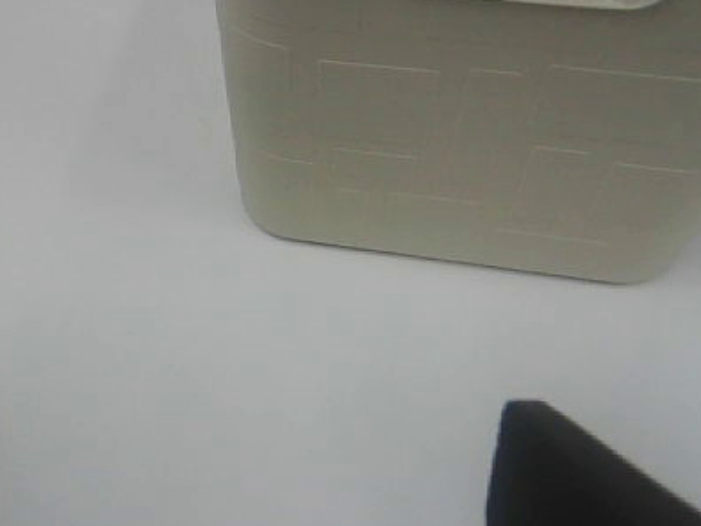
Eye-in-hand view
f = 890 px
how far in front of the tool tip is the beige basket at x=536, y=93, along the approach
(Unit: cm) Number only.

23.1

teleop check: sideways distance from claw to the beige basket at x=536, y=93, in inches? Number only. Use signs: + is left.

-4.6

